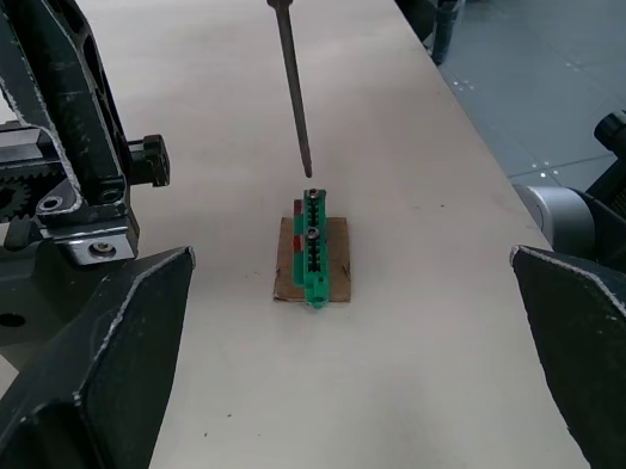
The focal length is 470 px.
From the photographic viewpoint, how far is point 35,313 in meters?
0.110

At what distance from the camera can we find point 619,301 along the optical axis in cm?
6.9

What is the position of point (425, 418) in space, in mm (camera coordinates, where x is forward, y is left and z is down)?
(140, -34, 55)

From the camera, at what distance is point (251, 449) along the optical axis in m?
0.135

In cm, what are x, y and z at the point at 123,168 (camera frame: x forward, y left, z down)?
(11.8, 4.7, -1.6)

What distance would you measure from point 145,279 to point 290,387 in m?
0.083

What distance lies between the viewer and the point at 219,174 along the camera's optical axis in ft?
0.704

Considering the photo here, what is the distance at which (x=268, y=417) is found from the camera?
0.141 meters

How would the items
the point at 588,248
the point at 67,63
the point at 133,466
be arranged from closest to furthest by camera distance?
1. the point at 133,466
2. the point at 67,63
3. the point at 588,248

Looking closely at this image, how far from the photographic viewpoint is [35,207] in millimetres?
121

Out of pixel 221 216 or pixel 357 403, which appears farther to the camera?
pixel 221 216

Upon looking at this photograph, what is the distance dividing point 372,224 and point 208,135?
98mm

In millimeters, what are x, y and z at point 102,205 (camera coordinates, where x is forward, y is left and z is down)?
(111, 50, -7)

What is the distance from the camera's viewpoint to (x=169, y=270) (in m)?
0.089

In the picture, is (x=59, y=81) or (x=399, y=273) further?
(x=399, y=273)

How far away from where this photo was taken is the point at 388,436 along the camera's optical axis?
0.448 feet

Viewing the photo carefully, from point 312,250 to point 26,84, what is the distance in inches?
3.98

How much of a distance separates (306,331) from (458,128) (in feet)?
0.451

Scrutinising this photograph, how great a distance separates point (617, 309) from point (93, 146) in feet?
0.352

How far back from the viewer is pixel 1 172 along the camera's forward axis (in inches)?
5.03

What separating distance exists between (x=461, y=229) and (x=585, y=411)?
0.121 meters

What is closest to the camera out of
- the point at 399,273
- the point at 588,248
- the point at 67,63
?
the point at 67,63

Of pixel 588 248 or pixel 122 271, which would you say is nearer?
pixel 122 271
